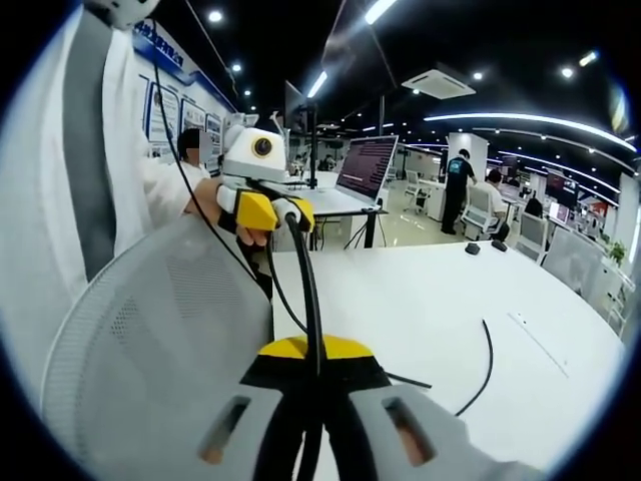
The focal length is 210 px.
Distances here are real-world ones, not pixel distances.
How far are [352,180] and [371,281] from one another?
434 millimetres

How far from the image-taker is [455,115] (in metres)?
3.628

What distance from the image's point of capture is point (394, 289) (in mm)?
505

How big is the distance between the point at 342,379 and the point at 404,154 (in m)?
6.209

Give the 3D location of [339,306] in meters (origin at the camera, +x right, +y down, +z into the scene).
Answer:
(0.041, 0.140, 0.442)

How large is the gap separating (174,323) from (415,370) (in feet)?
1.178

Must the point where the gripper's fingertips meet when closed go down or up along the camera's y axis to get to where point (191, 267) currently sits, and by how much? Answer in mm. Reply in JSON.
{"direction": "up", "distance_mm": 27}

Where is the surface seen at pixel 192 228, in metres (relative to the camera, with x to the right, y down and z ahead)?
(-0.189, -0.019, 0.272)

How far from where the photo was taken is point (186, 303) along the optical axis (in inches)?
8.51

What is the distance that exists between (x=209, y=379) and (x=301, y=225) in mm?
216

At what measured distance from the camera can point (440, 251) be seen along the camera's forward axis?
2.407ft

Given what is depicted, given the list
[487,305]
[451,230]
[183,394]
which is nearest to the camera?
[183,394]

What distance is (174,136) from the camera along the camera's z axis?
183.1 centimetres

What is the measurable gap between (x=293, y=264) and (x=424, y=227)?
3.544 meters

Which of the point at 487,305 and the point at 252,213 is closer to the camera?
the point at 252,213

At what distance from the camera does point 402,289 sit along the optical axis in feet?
1.653

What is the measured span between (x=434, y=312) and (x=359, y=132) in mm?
5077

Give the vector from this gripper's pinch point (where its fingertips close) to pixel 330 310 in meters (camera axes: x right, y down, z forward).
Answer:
(0.017, 0.083, 0.303)

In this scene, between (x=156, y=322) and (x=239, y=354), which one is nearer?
(x=156, y=322)

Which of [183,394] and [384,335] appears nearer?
[183,394]

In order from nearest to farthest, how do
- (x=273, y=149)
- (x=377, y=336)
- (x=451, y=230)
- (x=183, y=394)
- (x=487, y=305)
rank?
(x=183, y=394), (x=273, y=149), (x=377, y=336), (x=487, y=305), (x=451, y=230)

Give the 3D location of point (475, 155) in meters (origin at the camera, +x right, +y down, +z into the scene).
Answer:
(4.501, -2.485, 4.519)

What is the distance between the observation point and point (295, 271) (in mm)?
566

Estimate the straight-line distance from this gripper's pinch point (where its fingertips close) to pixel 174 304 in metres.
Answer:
0.188

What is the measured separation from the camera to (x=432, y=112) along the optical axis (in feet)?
13.374

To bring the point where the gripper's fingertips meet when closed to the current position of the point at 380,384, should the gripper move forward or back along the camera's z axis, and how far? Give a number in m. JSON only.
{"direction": "back", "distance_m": 0.064}

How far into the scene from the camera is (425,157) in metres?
5.158
